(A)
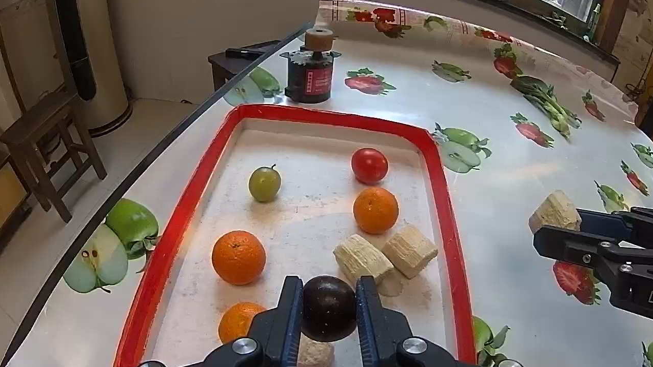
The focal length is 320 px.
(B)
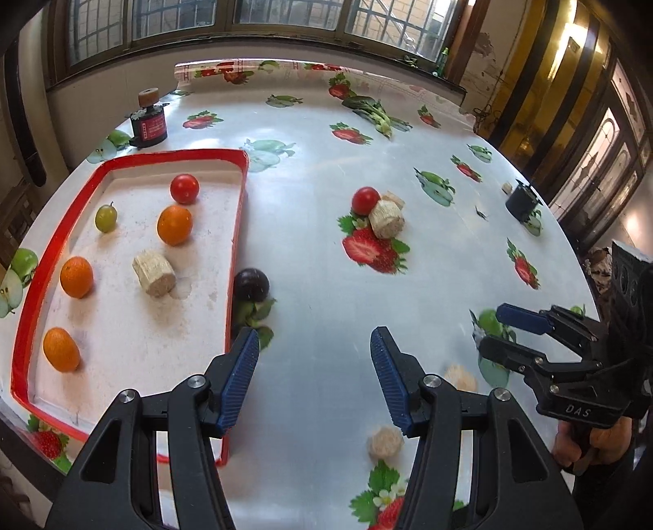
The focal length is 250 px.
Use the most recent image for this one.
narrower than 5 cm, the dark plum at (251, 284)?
Yes
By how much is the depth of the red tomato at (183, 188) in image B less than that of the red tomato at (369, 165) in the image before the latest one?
5.2 cm
